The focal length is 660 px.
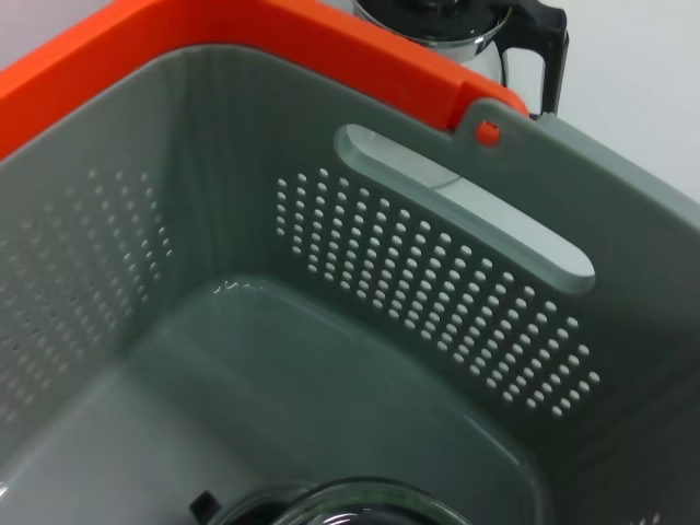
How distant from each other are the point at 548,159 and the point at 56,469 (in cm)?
27.5

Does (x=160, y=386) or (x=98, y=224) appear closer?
(x=98, y=224)

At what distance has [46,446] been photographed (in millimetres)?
339

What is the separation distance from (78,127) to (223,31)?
2.52 inches

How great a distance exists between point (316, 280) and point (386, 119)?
0.452 ft

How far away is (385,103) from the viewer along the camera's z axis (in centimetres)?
24.5

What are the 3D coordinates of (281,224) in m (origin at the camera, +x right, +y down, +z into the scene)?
(-0.032, -0.022, 0.341)

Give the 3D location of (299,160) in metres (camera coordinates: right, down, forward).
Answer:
(-0.020, -0.047, 0.294)

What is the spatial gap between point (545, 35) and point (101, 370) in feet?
0.973

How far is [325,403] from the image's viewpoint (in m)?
0.360

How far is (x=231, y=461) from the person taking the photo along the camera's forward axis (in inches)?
13.47

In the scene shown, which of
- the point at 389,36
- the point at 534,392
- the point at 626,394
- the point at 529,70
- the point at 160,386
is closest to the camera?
the point at 389,36

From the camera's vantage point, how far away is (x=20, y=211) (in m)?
0.239

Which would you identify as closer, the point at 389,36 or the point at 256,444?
the point at 389,36

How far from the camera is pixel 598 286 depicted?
24.4 centimetres

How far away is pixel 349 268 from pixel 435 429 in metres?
0.099

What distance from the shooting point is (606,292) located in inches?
9.59

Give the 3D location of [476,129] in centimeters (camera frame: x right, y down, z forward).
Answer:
(4.6, -4.8, 23.1)

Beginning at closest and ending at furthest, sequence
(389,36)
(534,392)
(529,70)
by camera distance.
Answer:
(389,36)
(534,392)
(529,70)

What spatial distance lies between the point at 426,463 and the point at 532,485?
55 mm

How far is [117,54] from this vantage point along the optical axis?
0.767ft

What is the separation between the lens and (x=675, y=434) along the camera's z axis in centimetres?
24.1
